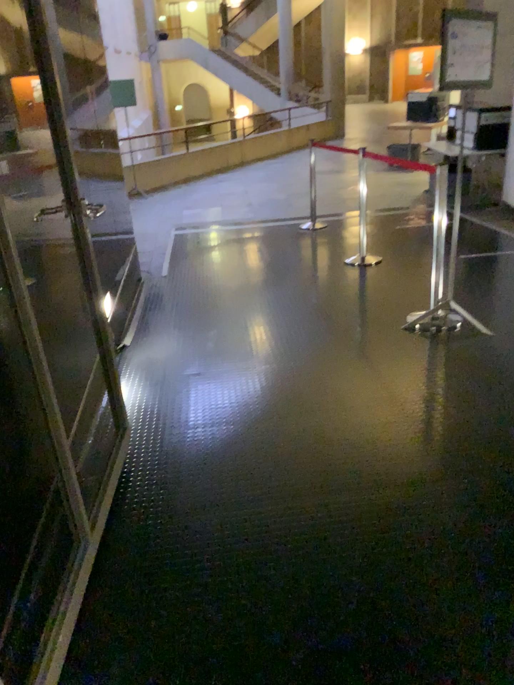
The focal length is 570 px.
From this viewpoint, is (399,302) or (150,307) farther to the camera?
(150,307)

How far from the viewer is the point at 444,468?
2.27 meters

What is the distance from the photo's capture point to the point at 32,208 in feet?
5.04

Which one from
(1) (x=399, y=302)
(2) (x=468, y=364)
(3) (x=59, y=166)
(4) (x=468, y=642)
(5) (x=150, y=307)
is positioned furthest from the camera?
(5) (x=150, y=307)

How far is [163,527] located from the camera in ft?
6.76

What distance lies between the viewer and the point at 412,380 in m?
2.98

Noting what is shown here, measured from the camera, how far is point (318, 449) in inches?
97.0

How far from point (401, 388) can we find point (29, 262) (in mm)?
1987

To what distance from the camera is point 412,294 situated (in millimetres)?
4082

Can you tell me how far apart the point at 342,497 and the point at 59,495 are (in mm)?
1038

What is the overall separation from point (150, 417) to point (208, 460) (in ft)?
1.63

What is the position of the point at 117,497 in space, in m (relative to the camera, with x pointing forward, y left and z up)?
(2.24, 0.55, -0.64)

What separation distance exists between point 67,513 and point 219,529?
0.57m

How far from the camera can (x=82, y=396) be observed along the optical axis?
77.4 inches

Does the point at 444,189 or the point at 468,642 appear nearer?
the point at 468,642

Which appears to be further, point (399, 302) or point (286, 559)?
point (399, 302)

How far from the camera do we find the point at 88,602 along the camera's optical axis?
1.76m

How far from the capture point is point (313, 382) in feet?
9.98

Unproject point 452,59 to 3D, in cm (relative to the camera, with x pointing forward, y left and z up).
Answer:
(305, -106, 149)

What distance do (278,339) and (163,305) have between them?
3.61 ft

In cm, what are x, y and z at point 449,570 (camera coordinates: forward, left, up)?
(179, -61, -74)

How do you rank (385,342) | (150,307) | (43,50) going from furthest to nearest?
(150,307), (385,342), (43,50)

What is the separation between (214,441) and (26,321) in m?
1.25
